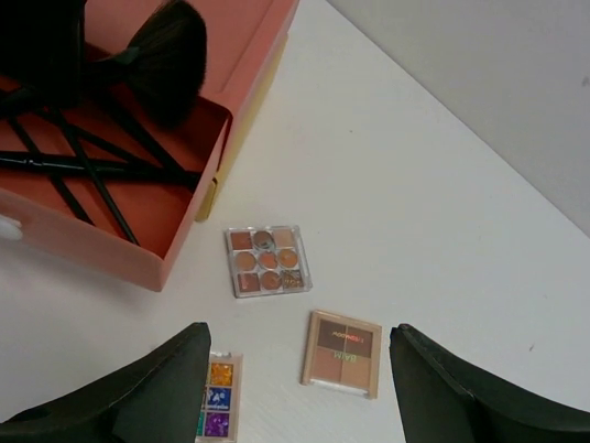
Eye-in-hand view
sensor-to-tan four-pan palette located at (x=342, y=350) distance (metres):
0.39
the colourful palette located at (x=219, y=395) distance (gripper tips) (metres):
0.22
the tan four-pan palette located at (x=342, y=350) lateral position vs fingertips (metres; positive means right):
0.04
the nine-pan brown palette located at (x=268, y=261) sideways correction (metres; use signs: + is right):
-0.03
